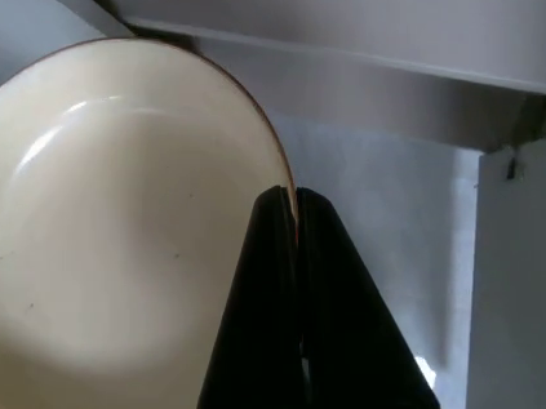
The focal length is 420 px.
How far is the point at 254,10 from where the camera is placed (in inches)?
12.52

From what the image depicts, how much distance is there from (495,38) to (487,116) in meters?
0.268

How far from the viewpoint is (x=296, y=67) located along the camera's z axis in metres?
0.580

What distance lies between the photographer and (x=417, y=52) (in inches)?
11.95

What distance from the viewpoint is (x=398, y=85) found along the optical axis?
21.81 inches

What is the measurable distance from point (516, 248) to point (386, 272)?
26.7 centimetres

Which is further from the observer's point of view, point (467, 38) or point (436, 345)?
point (436, 345)

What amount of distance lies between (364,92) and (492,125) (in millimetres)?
165

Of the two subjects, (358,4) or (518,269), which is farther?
(518,269)

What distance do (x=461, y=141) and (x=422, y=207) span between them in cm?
14.5

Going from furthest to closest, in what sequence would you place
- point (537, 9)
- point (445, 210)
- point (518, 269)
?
point (445, 210)
point (518, 269)
point (537, 9)

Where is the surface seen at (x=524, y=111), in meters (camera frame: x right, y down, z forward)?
(0.292, -0.108, 0.497)

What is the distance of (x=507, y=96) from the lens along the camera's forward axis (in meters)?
0.527

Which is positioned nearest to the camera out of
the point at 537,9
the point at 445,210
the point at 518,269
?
the point at 537,9

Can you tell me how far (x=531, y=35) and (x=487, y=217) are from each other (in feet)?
0.952

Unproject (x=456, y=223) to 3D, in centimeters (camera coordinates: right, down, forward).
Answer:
(28.5, 3.0, 66.2)

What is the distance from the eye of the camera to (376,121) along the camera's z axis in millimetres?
566

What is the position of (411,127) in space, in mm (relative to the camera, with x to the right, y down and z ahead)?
(180, -101, 558)

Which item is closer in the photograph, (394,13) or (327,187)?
(394,13)

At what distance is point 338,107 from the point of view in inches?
22.51

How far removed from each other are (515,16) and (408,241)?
17.04 inches

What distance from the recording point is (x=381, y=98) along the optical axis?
0.560m

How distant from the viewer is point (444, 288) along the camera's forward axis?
0.679 meters
